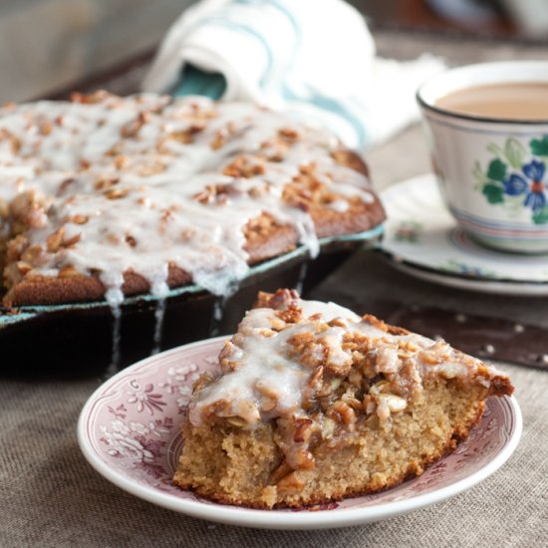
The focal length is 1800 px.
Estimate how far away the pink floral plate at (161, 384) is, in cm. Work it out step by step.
Edges: (91, 395), (490, 476)
True span ≈ 12.3 cm
Span in the image = sqrt((490 - 91)^2 + (476 - 395)^2) = 407 px
Depth = focal length * true span / span in the image = 1800 * 12.3 / 407 = 54.4 cm
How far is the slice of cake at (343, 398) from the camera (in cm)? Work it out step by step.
Edges: (192, 390), (512, 390)
True span ≈ 9.4 cm
Span in the image = 512 - 192 = 320 px
Depth = focal length * true span / span in the image = 1800 * 9.4 / 320 = 52.9 cm
